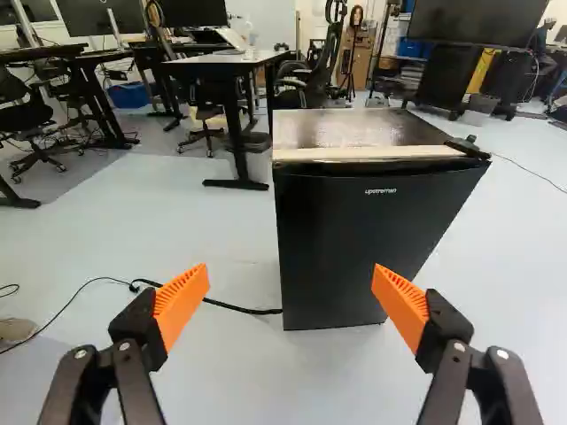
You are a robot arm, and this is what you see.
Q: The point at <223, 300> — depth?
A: ~1.021 m.
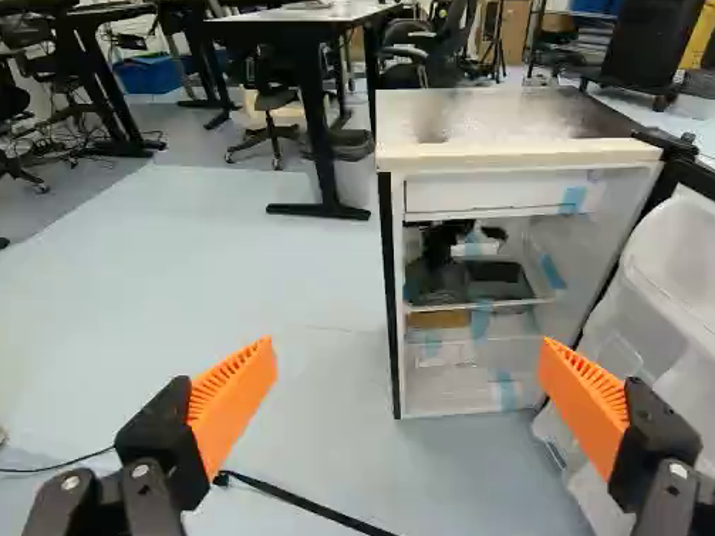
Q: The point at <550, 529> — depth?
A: ~0.707 m.
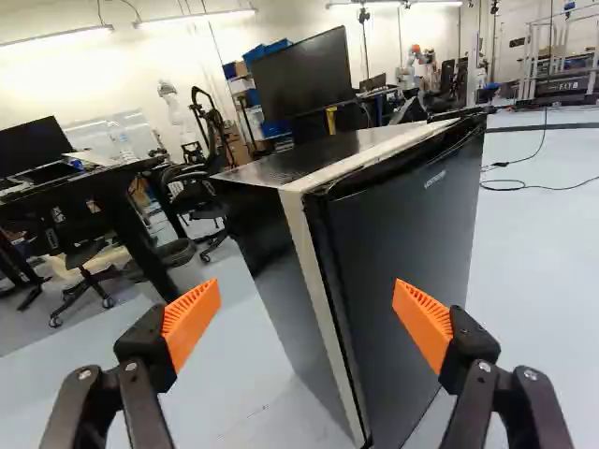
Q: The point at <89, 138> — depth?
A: ~3.497 m.
